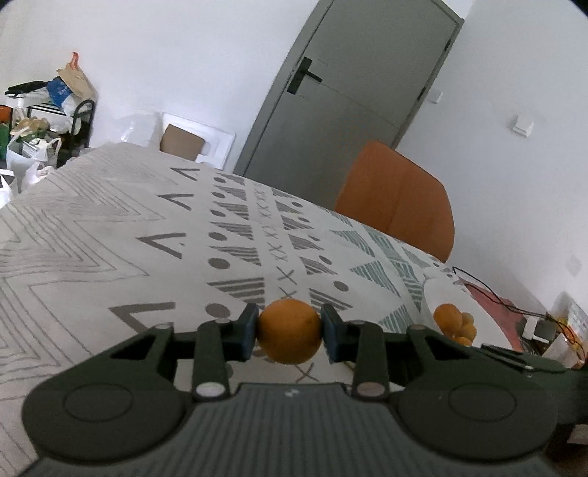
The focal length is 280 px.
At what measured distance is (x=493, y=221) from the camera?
2.940 feet

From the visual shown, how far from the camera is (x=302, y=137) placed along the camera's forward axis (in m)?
1.533

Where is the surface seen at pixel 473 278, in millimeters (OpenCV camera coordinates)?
(525, 97, 663)

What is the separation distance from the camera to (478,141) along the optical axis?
102.2 cm

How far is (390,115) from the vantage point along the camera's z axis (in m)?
1.510

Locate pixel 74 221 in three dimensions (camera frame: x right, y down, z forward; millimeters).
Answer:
(-187, -21, 180)

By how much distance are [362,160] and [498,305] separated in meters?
0.541

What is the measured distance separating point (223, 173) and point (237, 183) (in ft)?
0.105

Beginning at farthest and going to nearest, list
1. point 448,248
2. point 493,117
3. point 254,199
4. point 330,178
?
point 330,178, point 493,117, point 448,248, point 254,199

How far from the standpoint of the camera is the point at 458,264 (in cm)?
102.4

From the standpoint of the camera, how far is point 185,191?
30.5 centimetres

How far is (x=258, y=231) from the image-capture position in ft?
1.006

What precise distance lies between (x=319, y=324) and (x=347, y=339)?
0.028m

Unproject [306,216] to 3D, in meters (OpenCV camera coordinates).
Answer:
(0.022, -0.043, 0.404)

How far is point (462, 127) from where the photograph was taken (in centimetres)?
112.9

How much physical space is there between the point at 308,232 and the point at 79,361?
298 millimetres

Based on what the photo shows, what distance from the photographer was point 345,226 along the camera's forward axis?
0.442 m

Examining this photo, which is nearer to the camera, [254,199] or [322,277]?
[322,277]

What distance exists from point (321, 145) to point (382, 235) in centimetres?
122.0

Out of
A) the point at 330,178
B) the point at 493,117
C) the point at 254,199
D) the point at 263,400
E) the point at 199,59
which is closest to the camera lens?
the point at 263,400

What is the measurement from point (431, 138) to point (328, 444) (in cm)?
165.7

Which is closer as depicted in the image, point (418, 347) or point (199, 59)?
point (418, 347)

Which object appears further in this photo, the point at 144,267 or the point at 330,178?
the point at 330,178
